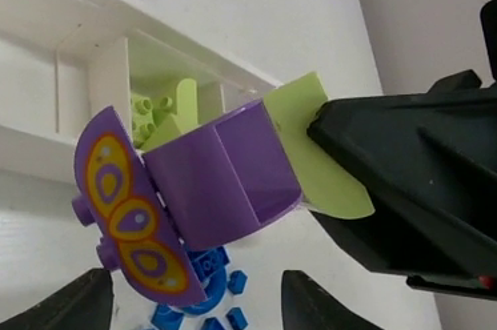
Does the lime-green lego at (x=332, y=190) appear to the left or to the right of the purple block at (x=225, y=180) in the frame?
right

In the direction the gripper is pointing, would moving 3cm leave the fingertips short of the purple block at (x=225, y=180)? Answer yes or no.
No.

